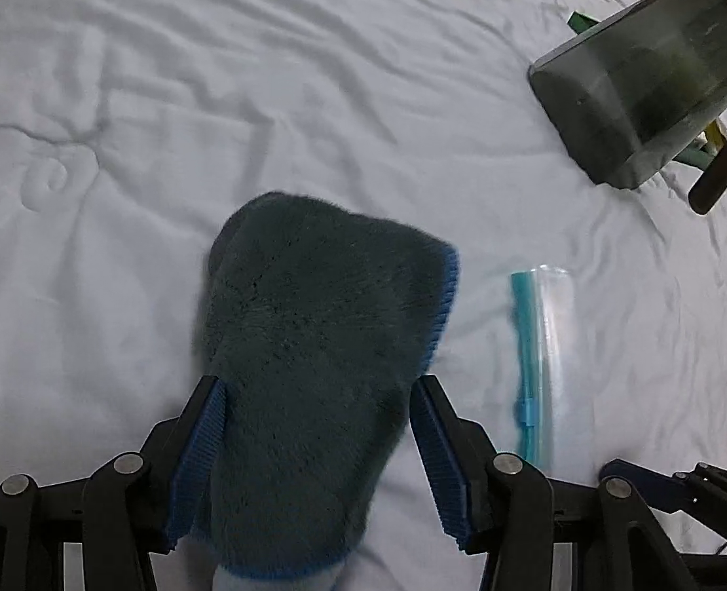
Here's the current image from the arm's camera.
The camera is separated from the teal seal at 536,353 by seven inches.
In this image, the depth of the surface at 372,109 is roughly nine inches.
Of the surface at 274,515 and the surface at 504,472, the one farther from the camera is the surface at 274,515.
Given the surface at 25,66 and the surface at 253,341, the farther one from the lens is the surface at 25,66.
From the viewpoint of this photo, the surface at 290,458 is four inches away.
The picture puts the surface at 549,315 at a depth of seven inches.
